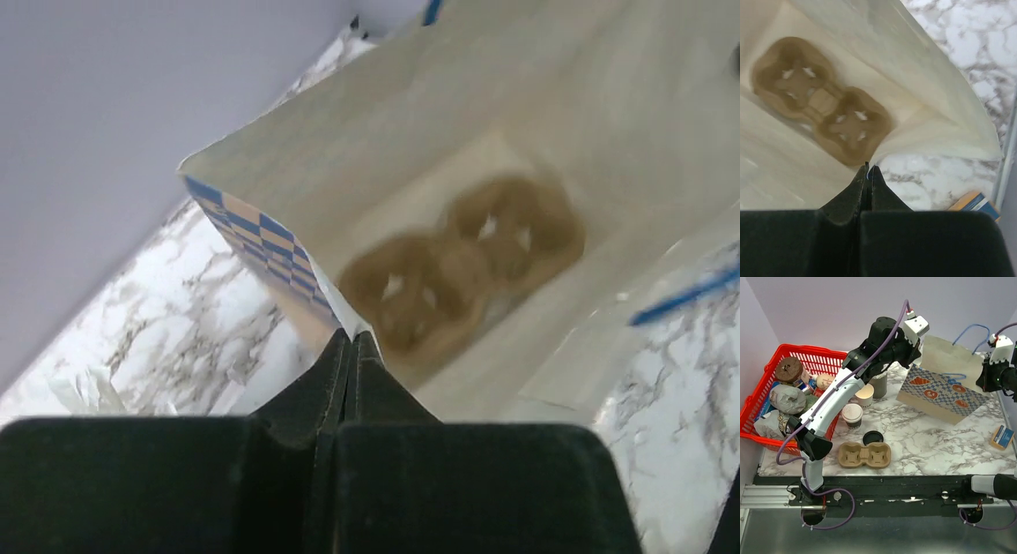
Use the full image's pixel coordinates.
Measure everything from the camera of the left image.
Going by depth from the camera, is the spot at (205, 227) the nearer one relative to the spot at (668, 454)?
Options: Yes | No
No
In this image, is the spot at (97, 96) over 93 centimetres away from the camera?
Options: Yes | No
No
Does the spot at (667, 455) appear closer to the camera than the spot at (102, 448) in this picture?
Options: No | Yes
No
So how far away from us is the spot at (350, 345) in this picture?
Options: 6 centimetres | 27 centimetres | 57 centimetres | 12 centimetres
12 centimetres
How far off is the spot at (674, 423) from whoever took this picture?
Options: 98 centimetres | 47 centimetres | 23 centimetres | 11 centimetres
47 centimetres
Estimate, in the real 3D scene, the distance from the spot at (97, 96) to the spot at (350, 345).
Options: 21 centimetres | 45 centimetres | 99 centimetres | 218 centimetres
45 centimetres
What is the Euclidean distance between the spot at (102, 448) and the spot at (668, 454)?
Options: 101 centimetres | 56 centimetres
56 centimetres
